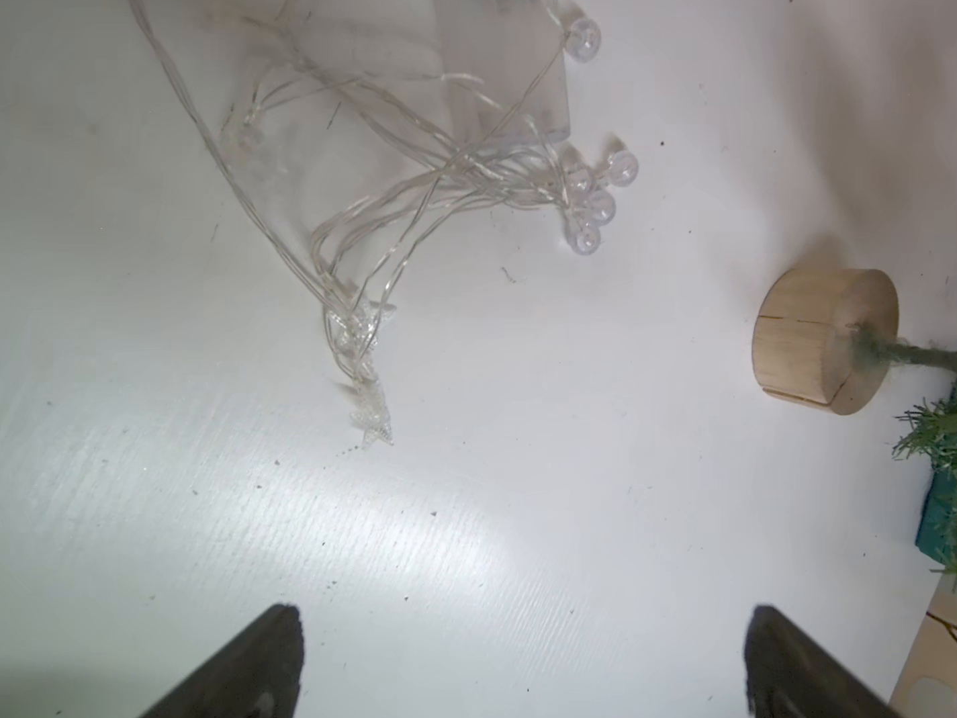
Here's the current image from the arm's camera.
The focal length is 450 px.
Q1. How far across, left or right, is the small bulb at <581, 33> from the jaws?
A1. 1 inch right

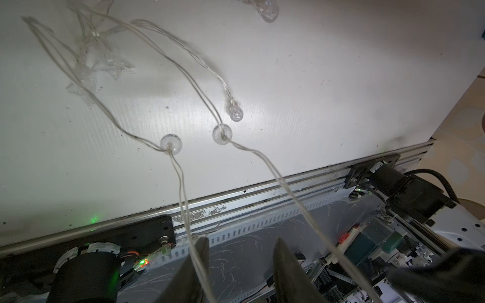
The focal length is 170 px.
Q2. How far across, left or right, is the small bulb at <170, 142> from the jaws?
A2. 3 inches left

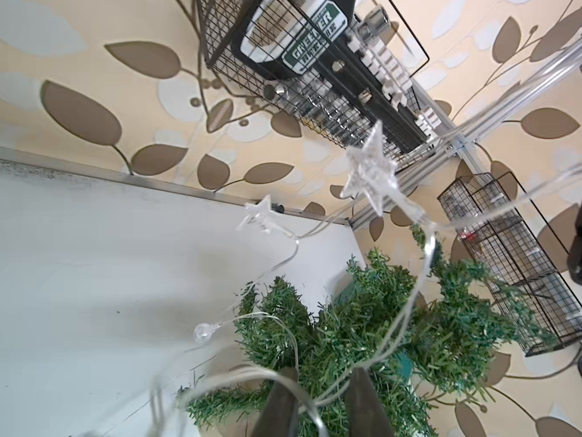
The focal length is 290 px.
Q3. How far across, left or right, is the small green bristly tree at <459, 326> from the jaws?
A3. 4 inches right

